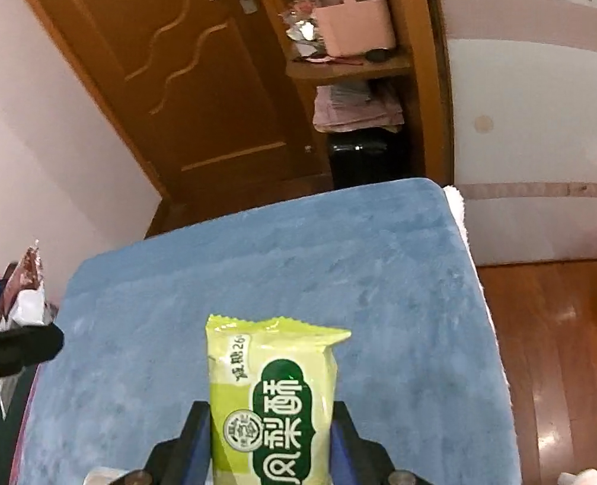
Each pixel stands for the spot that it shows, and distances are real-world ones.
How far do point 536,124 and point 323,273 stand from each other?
2.371 ft

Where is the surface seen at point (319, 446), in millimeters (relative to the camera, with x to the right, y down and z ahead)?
(8, 62, 99)

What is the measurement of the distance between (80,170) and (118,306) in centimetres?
105.2

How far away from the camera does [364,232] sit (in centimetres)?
46.9

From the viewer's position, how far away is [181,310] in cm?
46.6

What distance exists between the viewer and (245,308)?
17.22 inches

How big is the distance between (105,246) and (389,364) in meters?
1.368

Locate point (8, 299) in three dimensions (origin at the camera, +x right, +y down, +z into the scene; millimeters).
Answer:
(-135, 19, 128)

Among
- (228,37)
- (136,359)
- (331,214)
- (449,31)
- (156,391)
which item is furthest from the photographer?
(228,37)

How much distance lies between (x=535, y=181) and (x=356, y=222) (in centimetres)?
71.3

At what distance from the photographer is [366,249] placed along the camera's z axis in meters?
0.449

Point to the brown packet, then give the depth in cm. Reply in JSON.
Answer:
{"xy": [24, 287], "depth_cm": 12.7}

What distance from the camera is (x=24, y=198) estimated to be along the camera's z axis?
0.988 metres

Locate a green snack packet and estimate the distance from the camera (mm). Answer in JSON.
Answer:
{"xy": [273, 418], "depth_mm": 101}

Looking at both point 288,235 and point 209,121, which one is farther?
point 209,121

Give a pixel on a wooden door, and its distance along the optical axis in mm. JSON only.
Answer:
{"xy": [172, 44], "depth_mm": 1230}

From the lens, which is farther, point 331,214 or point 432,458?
point 331,214

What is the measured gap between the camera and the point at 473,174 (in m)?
0.880

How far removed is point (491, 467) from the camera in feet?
0.803

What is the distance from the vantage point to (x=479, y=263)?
1.127 m
